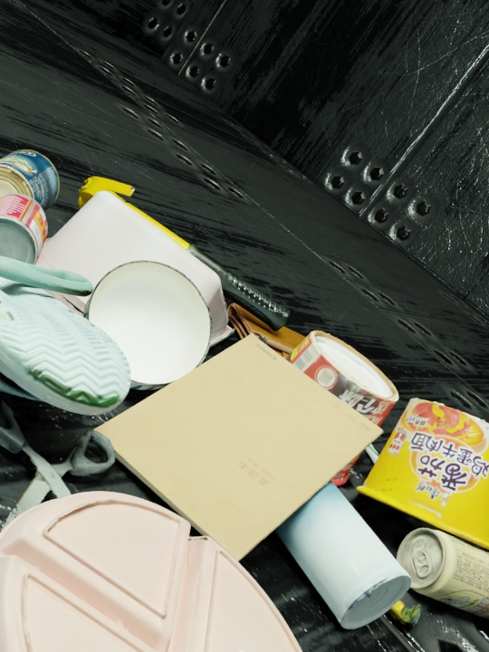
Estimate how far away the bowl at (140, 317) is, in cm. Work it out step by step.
Opposite edges: (117, 266), (188, 372)
Physical span: about 11.7 cm
Span in pixels = sqrt((188 - 117)^2 + (372 - 266)^2) = 128 px
Focal length: about 830 px
Depth = focal length * physical span / span in pixels = 830 * 11.7 / 128 = 75.9 cm
